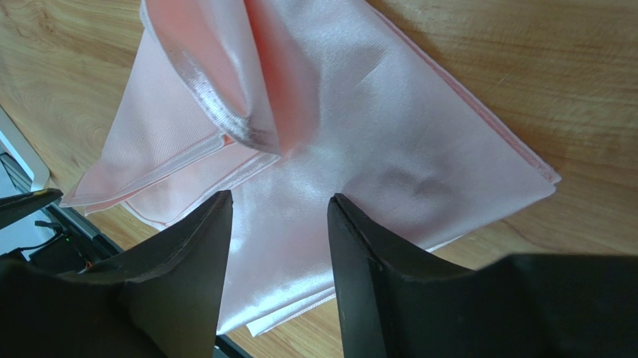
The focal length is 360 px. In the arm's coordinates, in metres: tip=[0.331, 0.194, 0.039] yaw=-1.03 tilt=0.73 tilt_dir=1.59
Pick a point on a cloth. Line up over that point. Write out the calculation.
Cloth: at (290, 107)
Going straight down, the gripper lands at: (303, 178)
Gap right in the image ≈ -0.006 m
Gap up in the image ≈ 0.034 m
Image right, in the arm's axes = (cos(yaw), sin(yaw)) = (cos(-1.03), sin(-1.03)) = (0.515, -0.857)
Image up, in the arm's axes = (-sin(yaw), cos(yaw)) = (0.857, 0.515)
Move = gap right × image right + gap up × image up = -0.006 × (0.515, -0.857) + 0.034 × (0.857, 0.515) = (0.026, 0.023) m
Target = tip + move = (0.331, 0.194) + (0.026, 0.023) = (0.357, 0.217) m
Distance to move = √(0.026² + 0.023²) = 0.035 m
Lined up before moving (within 0.02 m)? 0.035 ≥ 0.02, so no
